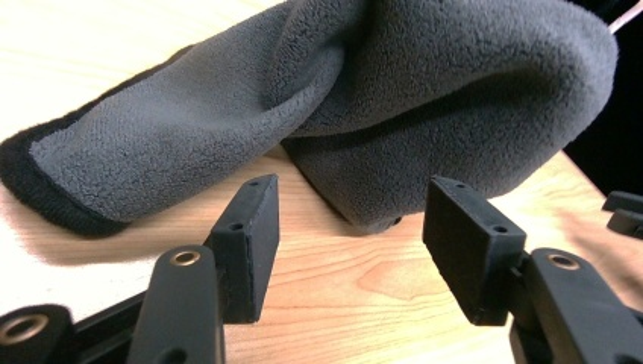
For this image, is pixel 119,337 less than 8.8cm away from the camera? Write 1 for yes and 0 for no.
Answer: 1
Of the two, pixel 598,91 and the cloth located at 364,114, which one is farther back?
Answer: the cloth located at 364,114
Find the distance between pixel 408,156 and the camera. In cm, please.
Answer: 17.0cm
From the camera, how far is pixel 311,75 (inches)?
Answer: 6.2in
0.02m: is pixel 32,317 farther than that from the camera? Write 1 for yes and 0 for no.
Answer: 1
